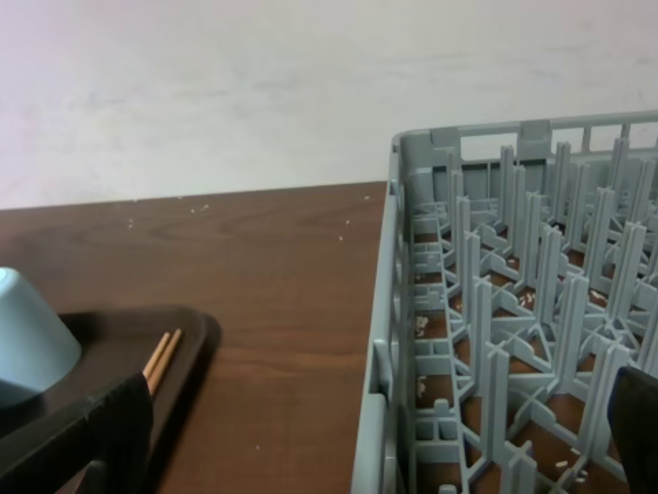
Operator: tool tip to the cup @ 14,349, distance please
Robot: Approx. 33.1 centimetres.
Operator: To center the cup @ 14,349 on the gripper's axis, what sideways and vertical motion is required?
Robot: 25.5 centimetres left / 12.0 centimetres down.
